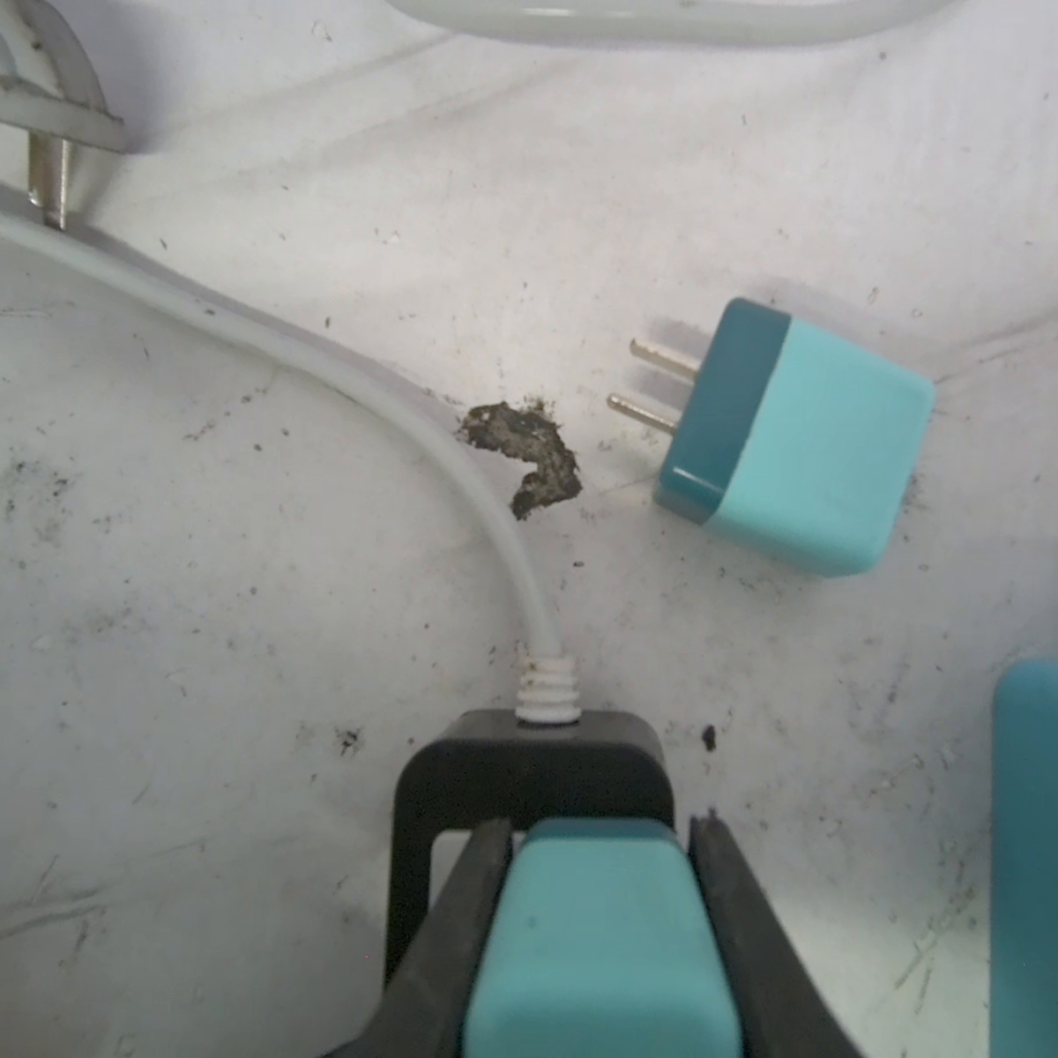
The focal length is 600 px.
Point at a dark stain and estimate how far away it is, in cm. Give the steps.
Position in the image: (524, 452)
Endpoints: (494, 404), (551, 504)
Size in the image = sqrt((551 - 494)^2 + (504 - 404)^2) = 115 px
True size ≈ 2.7 cm
Depth = focal length * true size / size in the image = 600 * 2.7 / 115 = 14.1 cm
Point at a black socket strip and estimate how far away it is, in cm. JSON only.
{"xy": [537, 770], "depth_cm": 10.1}
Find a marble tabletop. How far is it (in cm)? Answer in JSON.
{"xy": [125, 549], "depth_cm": 14.3}
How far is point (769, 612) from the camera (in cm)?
13.5
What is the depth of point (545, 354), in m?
0.147
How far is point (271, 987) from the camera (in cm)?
12.7
